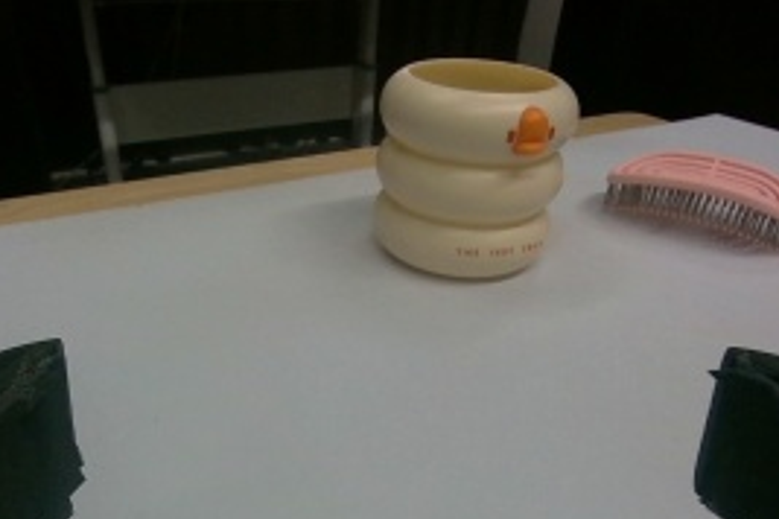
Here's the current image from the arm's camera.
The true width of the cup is 99 mm.
